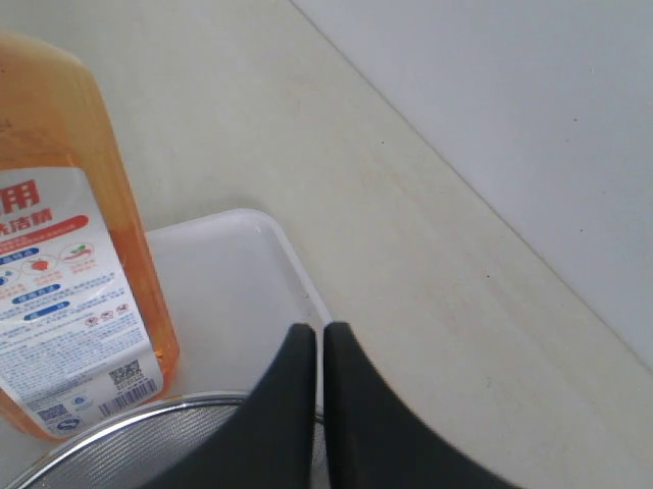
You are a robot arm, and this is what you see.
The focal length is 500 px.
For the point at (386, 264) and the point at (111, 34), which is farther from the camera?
I think the point at (111, 34).

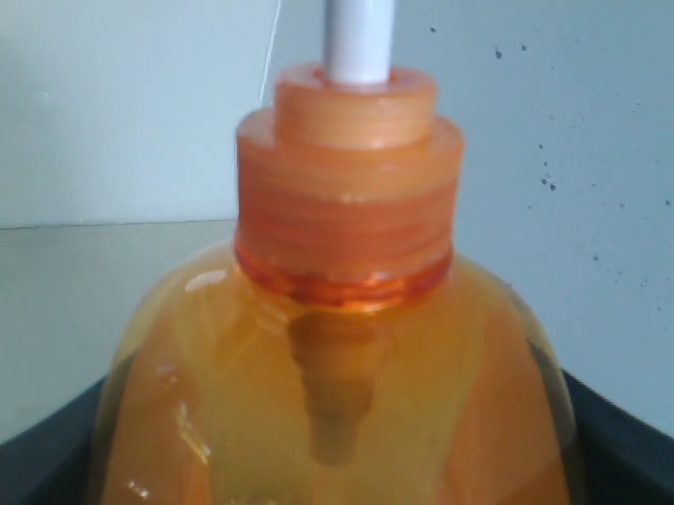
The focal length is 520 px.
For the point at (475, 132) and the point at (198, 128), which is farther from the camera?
I think the point at (198, 128).

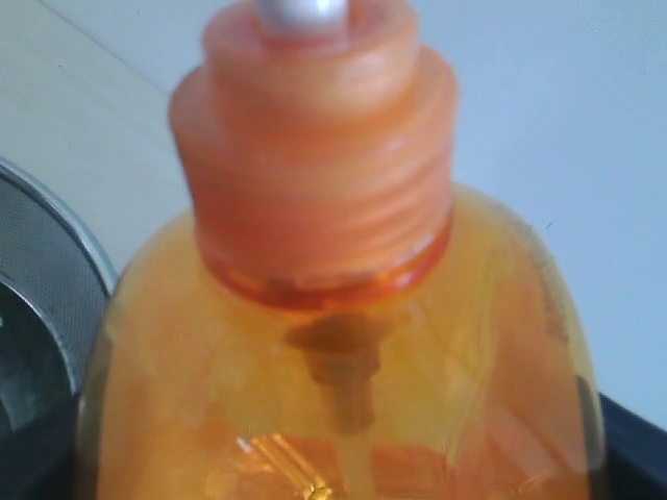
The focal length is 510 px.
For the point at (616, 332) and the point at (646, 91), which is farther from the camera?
I think the point at (616, 332).

